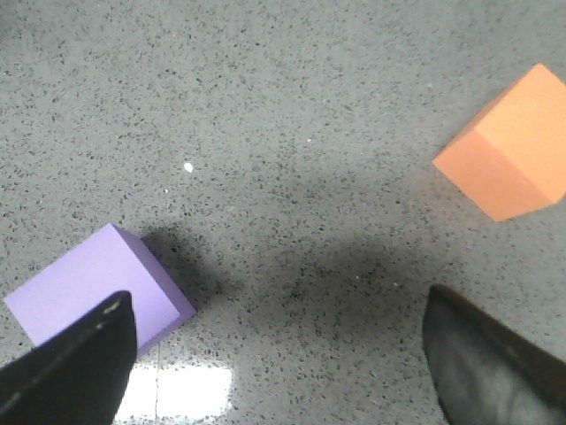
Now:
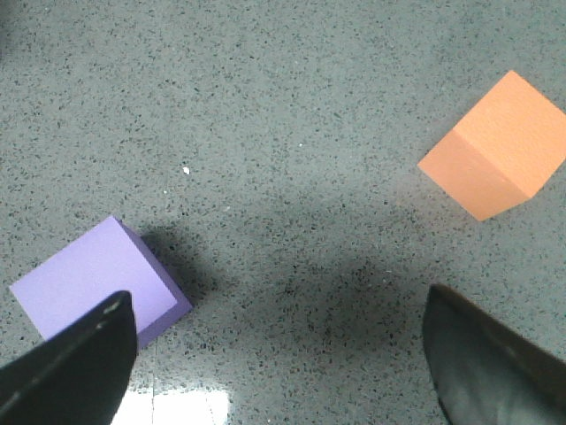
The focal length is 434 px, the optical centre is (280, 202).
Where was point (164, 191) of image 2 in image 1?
[165, 190]
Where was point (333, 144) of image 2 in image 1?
[344, 139]
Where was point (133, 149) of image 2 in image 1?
[132, 145]
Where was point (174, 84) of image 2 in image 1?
[175, 74]
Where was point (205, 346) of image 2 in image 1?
[209, 352]
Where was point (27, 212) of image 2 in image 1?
[22, 212]
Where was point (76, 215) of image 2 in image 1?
[73, 216]
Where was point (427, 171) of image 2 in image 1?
[443, 168]
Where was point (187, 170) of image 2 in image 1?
[189, 167]
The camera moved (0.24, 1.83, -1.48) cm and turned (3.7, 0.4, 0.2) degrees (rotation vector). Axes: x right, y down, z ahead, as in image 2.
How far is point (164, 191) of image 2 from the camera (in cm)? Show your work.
In image 1: (165, 190)
Lens distortion: small
With the camera's turn undone = (165, 190) rotated by (-3.7, -0.4, -0.2) degrees = (162, 218)
Disparity in y = 218 - 191 = 27 px
Pixels from centre = 218 - 202 = 16 px
Depth = (focal length · move down - pixels from centre · move ahead) / disparity = (434 · 1.83 - 16 · (-1.48)) / 27 = (794.22 - (-23.68)) / 27 = 817.9 / 27 = 30.3 cm
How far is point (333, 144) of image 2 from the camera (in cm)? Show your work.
In image 1: (344, 139)
Lens distortion: small
With the camera's turn undone = (344, 139) rotated by (-3.7, -0.4, -0.2) degrees = (340, 167)
Disparity in y = 167 - 144 = 23 px
Pixels from centre = 167 - 202 = -35 px
Depth = (focal length · move down - pixels from centre · move ahead) / disparity = (434 · 1.83 - (-35) · (-1.48)) / 23 = (794.22 - 51.8) / 23 = 742.42 / 23 = 32.3 cm
